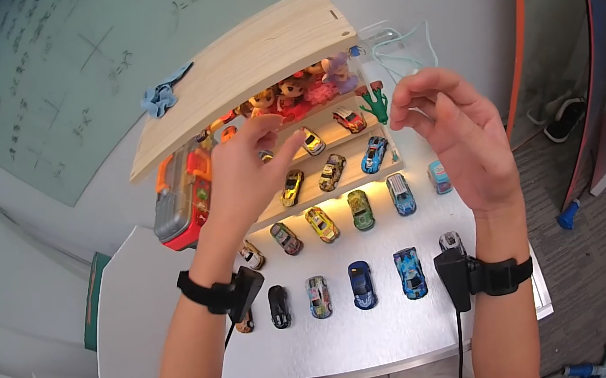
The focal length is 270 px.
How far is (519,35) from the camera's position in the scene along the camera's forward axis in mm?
476

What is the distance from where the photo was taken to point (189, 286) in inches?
10.48

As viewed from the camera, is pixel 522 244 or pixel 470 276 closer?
pixel 522 244

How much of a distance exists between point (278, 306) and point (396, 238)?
209 millimetres

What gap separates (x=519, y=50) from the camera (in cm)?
52.0

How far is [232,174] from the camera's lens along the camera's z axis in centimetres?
27.2

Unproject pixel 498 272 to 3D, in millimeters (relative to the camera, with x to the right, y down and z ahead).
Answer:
(184, 77, 197)

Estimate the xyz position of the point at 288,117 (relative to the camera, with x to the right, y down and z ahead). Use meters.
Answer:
(-0.026, -0.119, 0.439)

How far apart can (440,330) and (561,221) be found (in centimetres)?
96.4

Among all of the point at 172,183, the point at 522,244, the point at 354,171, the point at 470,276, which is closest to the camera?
the point at 522,244

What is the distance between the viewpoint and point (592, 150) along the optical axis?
2.298 feet

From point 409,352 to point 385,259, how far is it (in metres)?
0.14

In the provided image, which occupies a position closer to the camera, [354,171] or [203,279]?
[203,279]

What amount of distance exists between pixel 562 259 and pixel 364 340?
3.313 ft

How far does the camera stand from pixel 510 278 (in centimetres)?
19.0

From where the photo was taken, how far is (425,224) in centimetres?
35.8

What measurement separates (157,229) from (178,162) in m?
0.14

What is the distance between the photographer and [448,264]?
23.5 cm

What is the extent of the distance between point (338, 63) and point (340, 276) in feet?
1.03

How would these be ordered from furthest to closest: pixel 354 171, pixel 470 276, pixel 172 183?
pixel 172 183, pixel 354 171, pixel 470 276

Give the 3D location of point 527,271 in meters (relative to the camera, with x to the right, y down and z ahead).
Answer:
(0.220, 0.078, 0.188)

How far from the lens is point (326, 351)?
339mm
